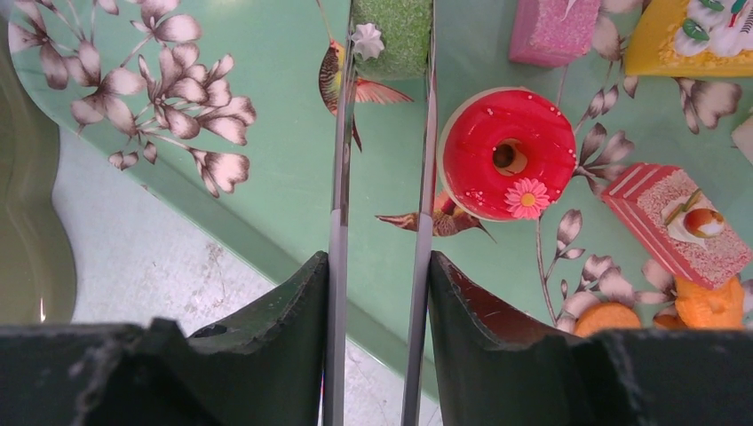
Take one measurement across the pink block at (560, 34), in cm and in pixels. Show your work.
True size ≈ 3.9 cm
Opposite edges: (511, 34), (592, 34)
Size in the image = 592 - 511 = 81 px
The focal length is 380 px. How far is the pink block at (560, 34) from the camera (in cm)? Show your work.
Depth = focal length * true size / size in the image = 380 * 3.9 / 81 = 18.3 cm
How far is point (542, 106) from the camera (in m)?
0.180
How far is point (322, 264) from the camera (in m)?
0.134
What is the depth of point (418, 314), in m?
0.144
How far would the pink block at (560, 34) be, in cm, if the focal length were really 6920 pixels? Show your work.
Depth = focal length * true size / size in the image = 6920 * 3.9 / 81 = 333.2 cm
